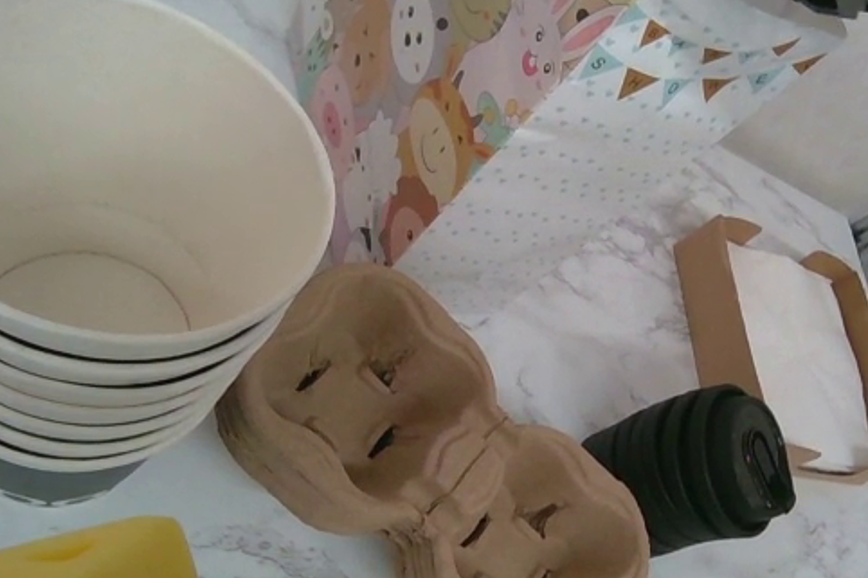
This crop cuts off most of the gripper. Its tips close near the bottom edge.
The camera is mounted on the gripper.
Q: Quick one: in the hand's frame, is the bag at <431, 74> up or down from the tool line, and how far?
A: Up: 0.8 in.
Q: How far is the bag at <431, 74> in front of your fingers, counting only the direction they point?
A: ~10.8 in.
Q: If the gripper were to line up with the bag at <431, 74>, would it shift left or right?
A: Left.
